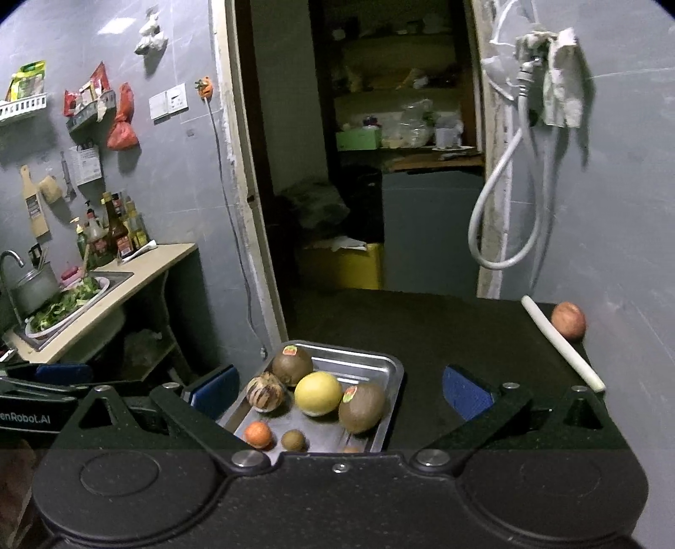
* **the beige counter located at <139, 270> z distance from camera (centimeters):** 90
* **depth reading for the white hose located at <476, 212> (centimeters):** 62
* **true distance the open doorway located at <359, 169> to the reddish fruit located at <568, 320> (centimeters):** 168
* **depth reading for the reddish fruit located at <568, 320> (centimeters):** 43
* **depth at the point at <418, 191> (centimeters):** 113
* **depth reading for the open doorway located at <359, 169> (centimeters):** 187
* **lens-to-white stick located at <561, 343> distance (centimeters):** 41
